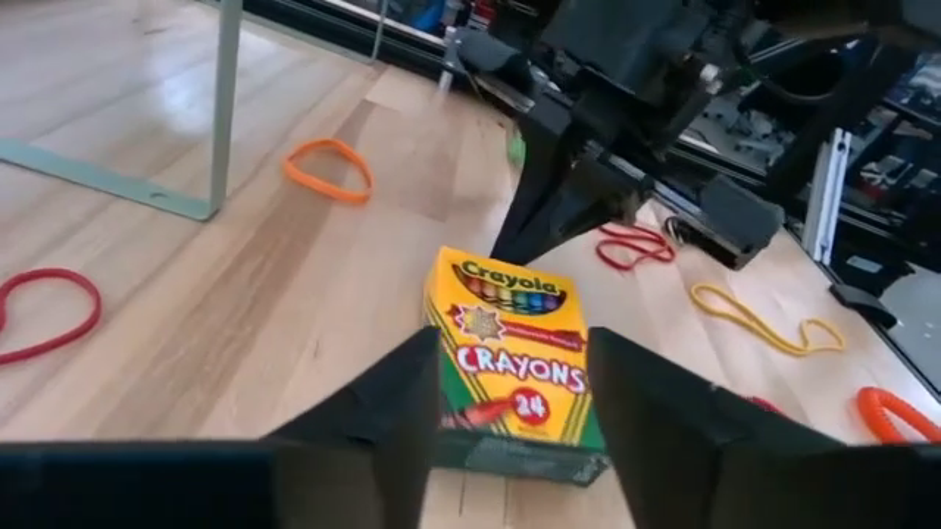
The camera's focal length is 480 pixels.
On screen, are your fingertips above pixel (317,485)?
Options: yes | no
yes
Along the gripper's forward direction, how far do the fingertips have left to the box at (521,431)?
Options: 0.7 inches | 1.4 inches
1.4 inches
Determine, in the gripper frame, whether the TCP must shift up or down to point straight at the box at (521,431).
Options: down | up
down
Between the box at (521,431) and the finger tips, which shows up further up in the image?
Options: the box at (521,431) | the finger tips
the finger tips
